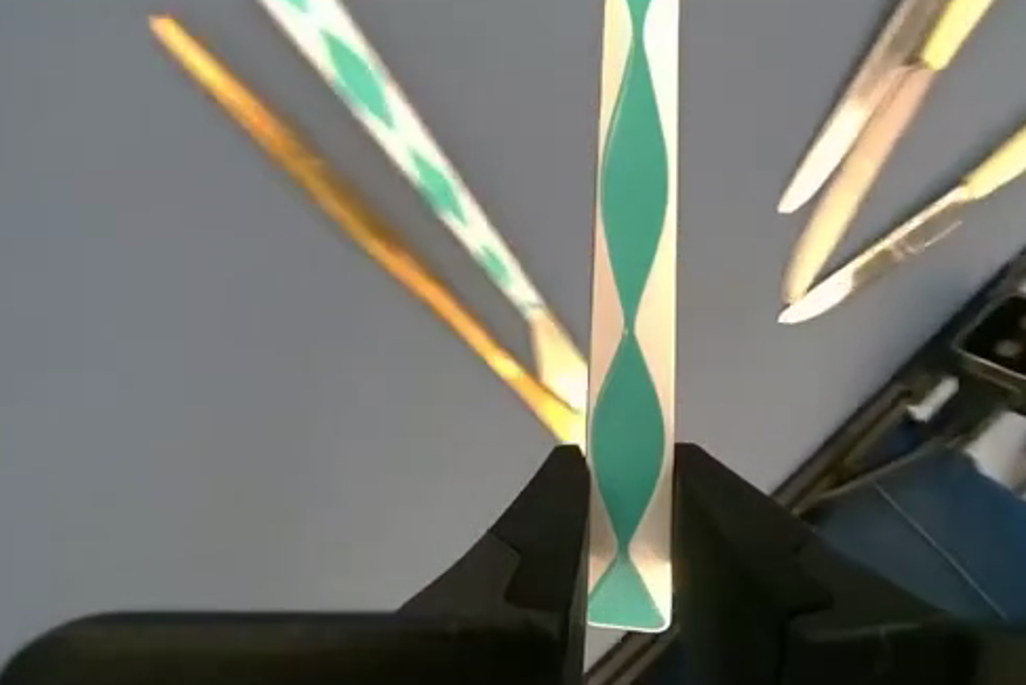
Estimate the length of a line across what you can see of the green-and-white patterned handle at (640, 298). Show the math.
True size ≈ 1.0 cm
Edge pixels: (594, 298), (672, 299)
Apparent size = √((672 - 594)² + (299 - 298)²) = 78 px
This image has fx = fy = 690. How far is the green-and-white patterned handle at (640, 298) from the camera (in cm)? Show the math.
Distance from the camera = focal length · true size / apparent size = 690 · 1.0 / 78 = 8.8 cm
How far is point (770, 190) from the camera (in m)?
0.260
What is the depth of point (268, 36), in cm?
17.7
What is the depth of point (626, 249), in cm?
9.0
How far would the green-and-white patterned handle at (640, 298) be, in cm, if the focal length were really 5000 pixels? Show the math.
Distance from the camera = focal length · true size / apparent size = 5000 · 1.0 / 78 = 64.1 cm
